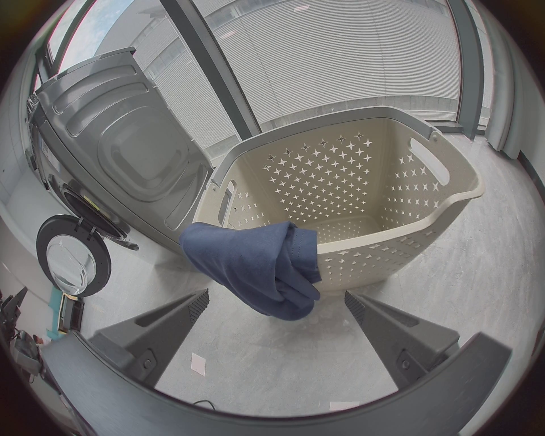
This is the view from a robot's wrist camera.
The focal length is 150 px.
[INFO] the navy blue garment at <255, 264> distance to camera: 0.12 metres.
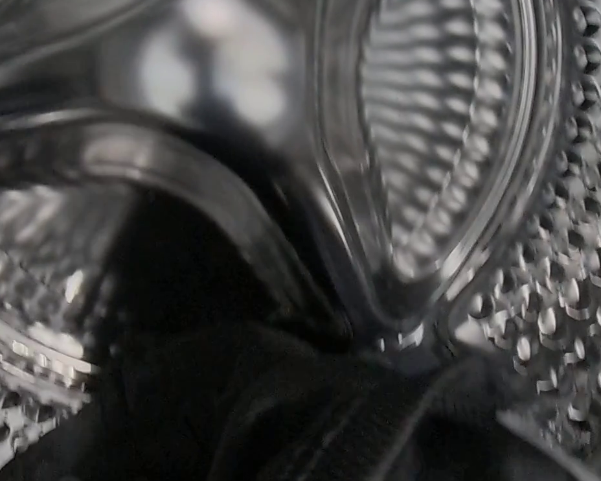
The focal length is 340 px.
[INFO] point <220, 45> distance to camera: 0.15 metres.
